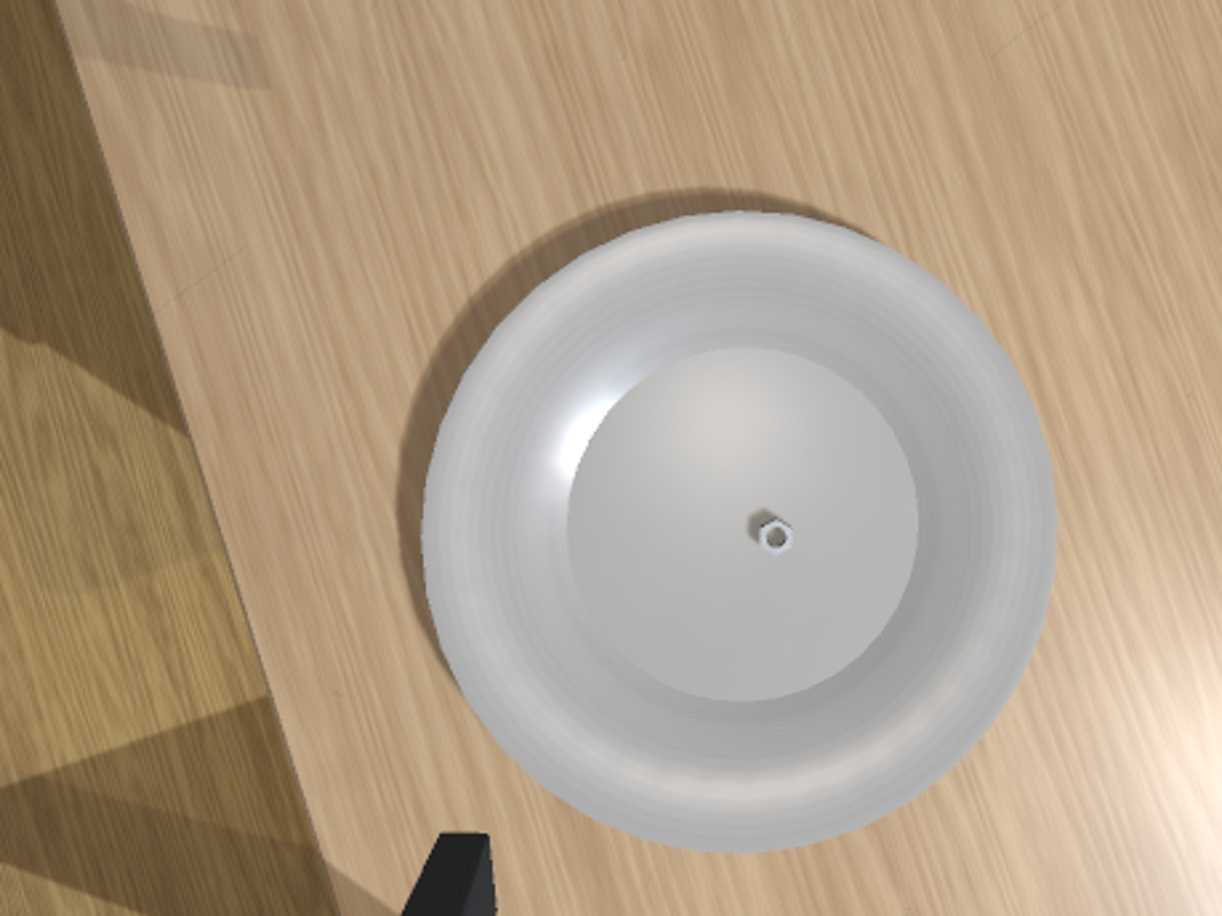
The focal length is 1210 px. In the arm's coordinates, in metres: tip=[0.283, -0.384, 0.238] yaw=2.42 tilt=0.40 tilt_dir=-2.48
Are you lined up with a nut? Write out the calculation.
Nut: at (762, 536)
Going straight down, the gripper lands at: (776, 540)
Gap right in the image ≈ -0.006 m
Gap up in the image ≈ 0.002 m
Image right, in the arm's axes = (cos(yaw), sin(yaw)) = (cos(2.42), sin(2.42)) = (-0.751, 0.661)
Image up, in the arm's axes = (-sin(yaw), cos(yaw)) = (-0.661, -0.751)
Move = gap right × image right + gap up × image up = -0.006 × (-0.751, 0.661) + 0.002 × (-0.661, -0.751) = (0.003, -0.005) m
Target = tip + move = (0.283, -0.384) + (0.003, -0.005) = (0.286, -0.389) m
Distance to move = √(0.003² + (-0.005)²) = 0.006 m
Lined up (within 0.02 m)? 0.006 < 0.02, so yes
